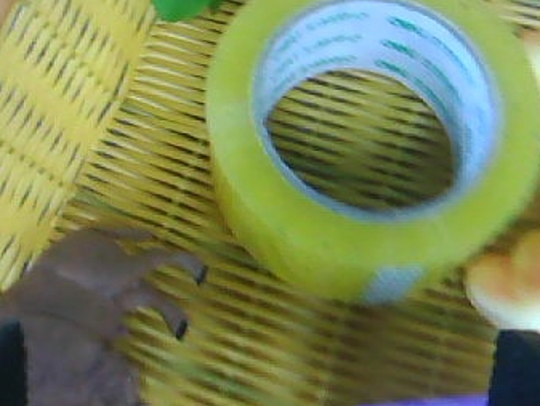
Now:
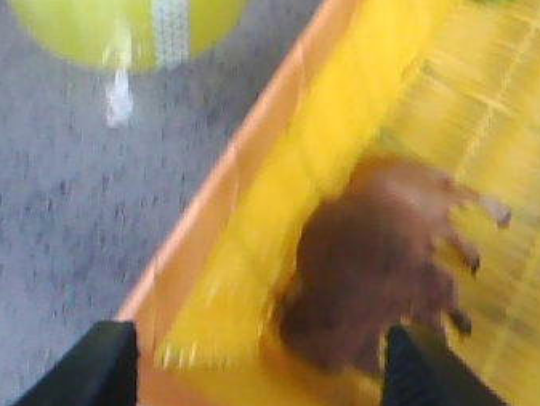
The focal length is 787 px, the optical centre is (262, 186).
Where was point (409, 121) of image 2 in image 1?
[111, 173]
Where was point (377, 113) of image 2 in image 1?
[59, 179]
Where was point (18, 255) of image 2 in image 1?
out of view
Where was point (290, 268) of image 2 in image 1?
out of view
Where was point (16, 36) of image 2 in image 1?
out of view
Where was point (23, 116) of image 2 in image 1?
out of view
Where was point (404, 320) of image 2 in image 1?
out of view
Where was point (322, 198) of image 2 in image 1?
out of view
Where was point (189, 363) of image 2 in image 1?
out of view
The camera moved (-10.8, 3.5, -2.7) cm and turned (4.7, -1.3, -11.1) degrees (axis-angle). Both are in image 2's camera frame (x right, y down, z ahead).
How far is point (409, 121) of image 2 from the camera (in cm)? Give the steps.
Match in image 1: (111, 173)
Lens distortion: small
Without the rotation = (111, 173) rotated by (-4.7, 1.3, 11.1) degrees = (128, 210)
Parallax in x = 128 - 409 = -281 px
Pixels from centre = 128 - 262 = -134 px
Depth = (focal length * move right - pixels from centre * move ahead) / parallax = (787 * (-10.8) - (-134) * (-2.7)) / (-281) = (-8499.6 - 361.8) / (-281) = -8861.4 / (-281) = 31.5 cm
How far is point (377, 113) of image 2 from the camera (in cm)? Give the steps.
Match in image 1: (59, 179)
Lens distortion: small
Without the rotation = (59, 179) rotated by (-4.7, 1.3, 11.1) degrees = (77, 206)
Parallax in x = 77 - 377 = -300 px
Pixels from centre = 77 - 262 = -185 px
Depth = (focal length * move right - pixels from centre * move ahead) / parallax = (787 * (-10.8) - (-185) * (-2.7)) / (-300) = (-8499.6 - 499.5) / (-300) = -8999.1 / (-300) = 30.0 cm
